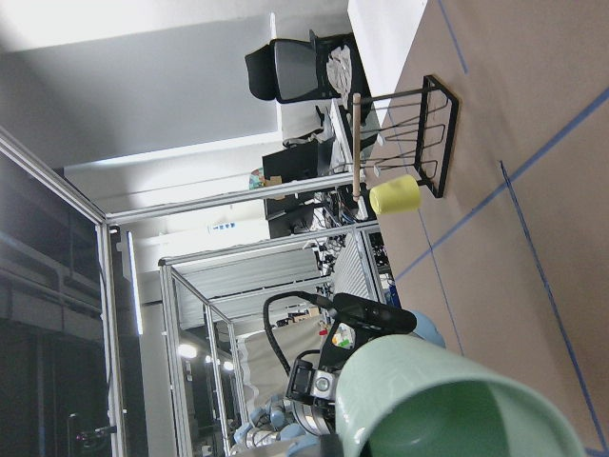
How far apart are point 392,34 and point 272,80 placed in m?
2.117

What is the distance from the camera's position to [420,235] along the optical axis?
1141 millimetres

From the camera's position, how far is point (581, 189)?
0.541m

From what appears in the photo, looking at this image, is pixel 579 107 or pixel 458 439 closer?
pixel 458 439

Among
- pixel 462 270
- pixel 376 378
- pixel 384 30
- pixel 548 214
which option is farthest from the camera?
pixel 384 30

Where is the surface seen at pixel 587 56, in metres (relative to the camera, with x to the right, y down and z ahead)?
(0.317, -0.192, 0.492)

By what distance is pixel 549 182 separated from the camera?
59.8 cm

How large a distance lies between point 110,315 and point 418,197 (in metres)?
1.030

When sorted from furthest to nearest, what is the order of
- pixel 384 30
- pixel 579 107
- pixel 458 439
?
1. pixel 384 30
2. pixel 579 107
3. pixel 458 439

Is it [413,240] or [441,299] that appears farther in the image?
[413,240]

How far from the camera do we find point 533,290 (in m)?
0.686

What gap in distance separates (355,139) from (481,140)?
0.236m

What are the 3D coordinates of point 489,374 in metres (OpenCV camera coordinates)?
(0.081, 0.065, 0.193)

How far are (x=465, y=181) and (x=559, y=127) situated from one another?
0.922ft

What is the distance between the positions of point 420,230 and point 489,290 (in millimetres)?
332

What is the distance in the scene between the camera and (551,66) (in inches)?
21.73

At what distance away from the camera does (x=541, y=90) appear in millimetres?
579

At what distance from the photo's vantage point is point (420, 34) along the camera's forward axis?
0.913 m

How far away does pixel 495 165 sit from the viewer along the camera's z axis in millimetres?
725

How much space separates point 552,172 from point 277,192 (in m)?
1.011

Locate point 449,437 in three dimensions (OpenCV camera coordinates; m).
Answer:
(0.078, 0.115, 0.239)

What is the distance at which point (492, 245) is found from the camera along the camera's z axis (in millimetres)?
785

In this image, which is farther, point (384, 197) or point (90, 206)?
point (90, 206)
